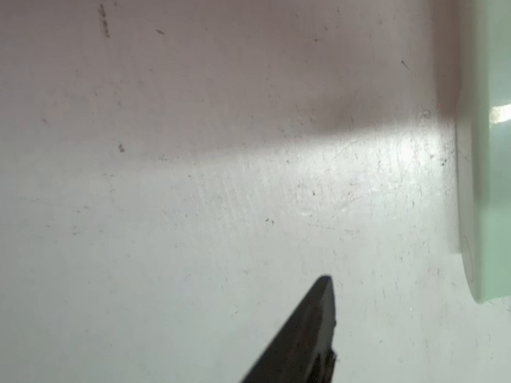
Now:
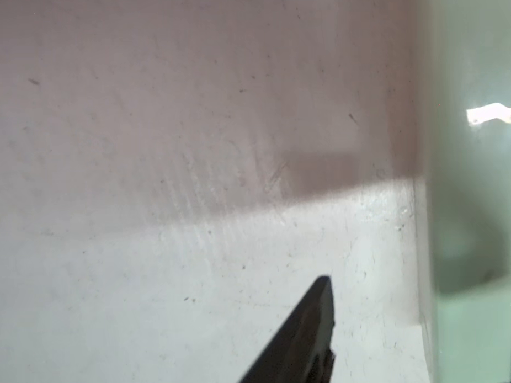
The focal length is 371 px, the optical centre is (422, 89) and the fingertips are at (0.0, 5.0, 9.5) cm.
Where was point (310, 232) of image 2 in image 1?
[369, 164]
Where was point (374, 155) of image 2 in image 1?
[422, 98]
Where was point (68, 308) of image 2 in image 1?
[174, 224]
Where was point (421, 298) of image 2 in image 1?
[461, 228]
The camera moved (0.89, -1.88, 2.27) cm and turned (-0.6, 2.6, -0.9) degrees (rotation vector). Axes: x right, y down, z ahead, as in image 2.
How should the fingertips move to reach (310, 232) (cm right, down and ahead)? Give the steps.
Same point in image 1: (369, 164)
Lens distortion: small
With the camera's turn undone = (369, 164) rotated by (0.6, -2.6, 0.9) degrees = (351, 160)
Shift in y = 160 - 232 = -72 px
Pixels from centre = 160 - 89 = 71 px
Depth = (focal length · move down - pixels from centre · move ahead) / shift = (371 · (-1.88) - 71 · 2.27) / (-72) = (-697.48 - 161.17) / (-72) = -858.65 / (-72) = 11.9 cm
Right of the camera ≈ -3.6 cm
Down from the camera ≈ 4.3 cm
Offset = (right, down, depth) - fingertips = (-3.6, 4.3, 11.9) - (0.0, 5.0, 9.5) = (-3.6, -0.7, 2.4) cm
Would closing now pinch that exact spot? no
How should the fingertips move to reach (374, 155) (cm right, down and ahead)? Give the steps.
Same point in image 1: (422, 98)
Lens distortion: small
With the camera's turn undone = (422, 98) rotated by (0.6, -2.6, 0.9) degrees = (405, 94)
Shift in y = 94 - 155 = -61 px
Pixels from centre = 94 - 89 = 5 px
Depth = (focal length · move down - pixels from centre · move ahead) / shift = (371 · (-1.88) - 5 · 2.27) / (-61) = (-697.48 - 11.35) / (-61) = -708.83 / (-61) = 11.6 cm
Right of the camera ≈ -1.5 cm
Down from the camera ≈ 1.9 cm
Offset = (right, down, depth) - fingertips = (-1.5, 1.9, 11.6) - (0.0, 5.0, 9.5) = (-1.5, -3.1, 2.1) cm
Would closing now pinch that exact spot? no
